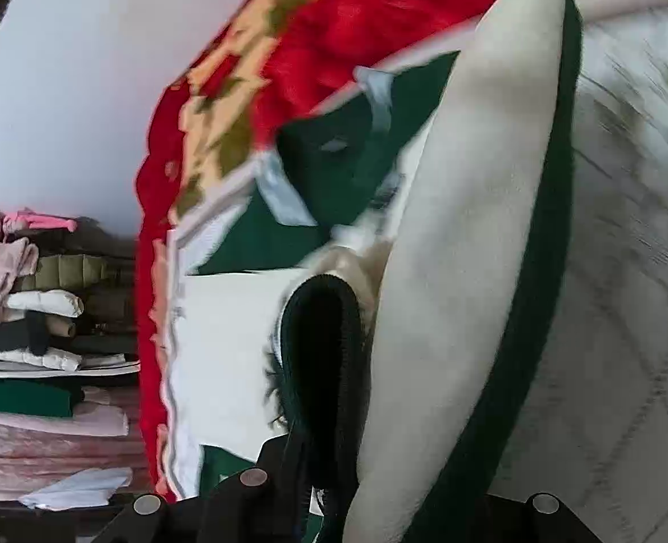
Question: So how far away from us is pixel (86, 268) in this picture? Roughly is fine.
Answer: 1.5 m

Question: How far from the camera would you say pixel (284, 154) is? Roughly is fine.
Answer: 0.3 m

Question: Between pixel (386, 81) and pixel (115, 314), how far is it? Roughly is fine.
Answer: 2.0 m

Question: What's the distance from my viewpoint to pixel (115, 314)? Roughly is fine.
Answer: 1.7 m

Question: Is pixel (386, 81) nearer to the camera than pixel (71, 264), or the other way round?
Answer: pixel (386, 81)

